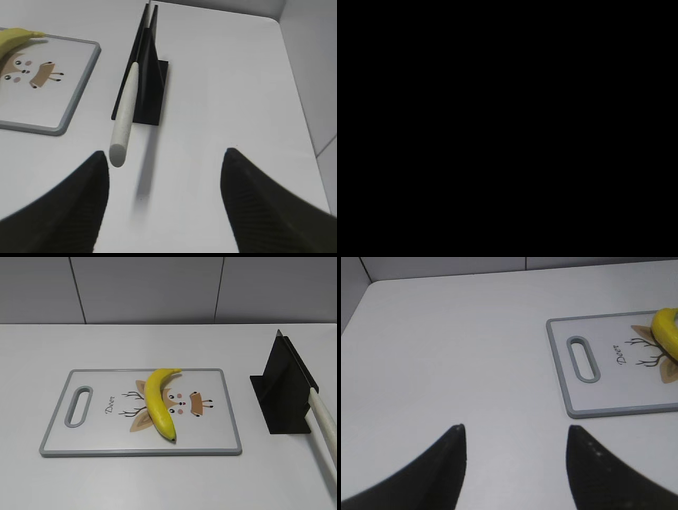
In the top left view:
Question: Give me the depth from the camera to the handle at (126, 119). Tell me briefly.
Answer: The depth of the handle at (126, 119) is 11.1 inches.

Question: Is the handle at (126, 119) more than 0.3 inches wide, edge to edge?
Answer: Yes.

